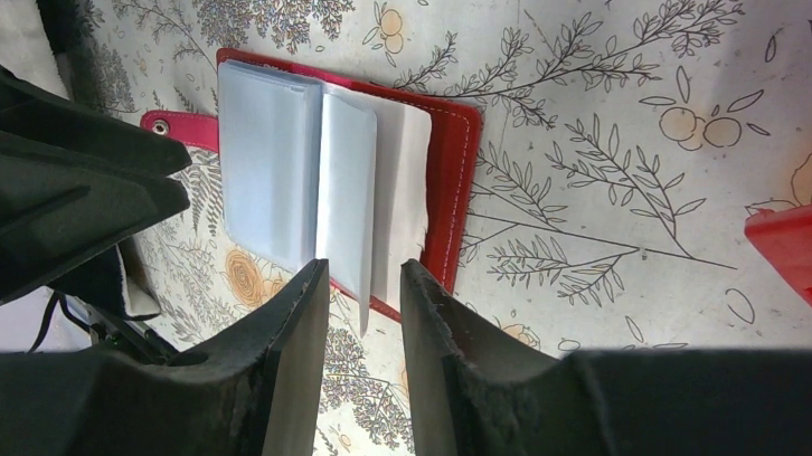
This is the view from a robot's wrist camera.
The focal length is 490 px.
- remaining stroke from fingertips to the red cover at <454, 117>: 5.8 cm
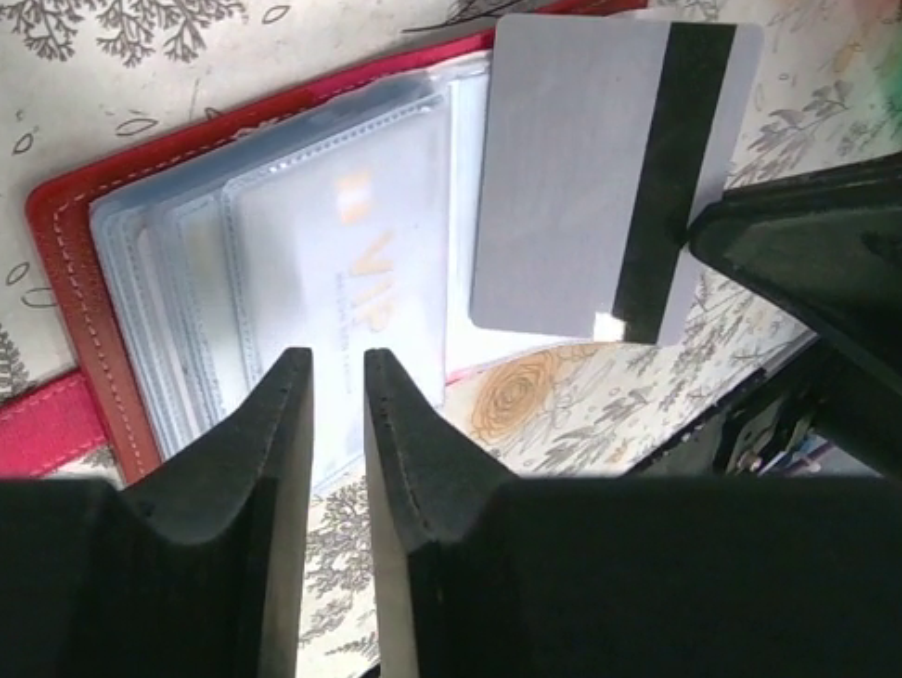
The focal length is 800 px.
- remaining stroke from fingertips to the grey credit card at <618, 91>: 5.5 cm
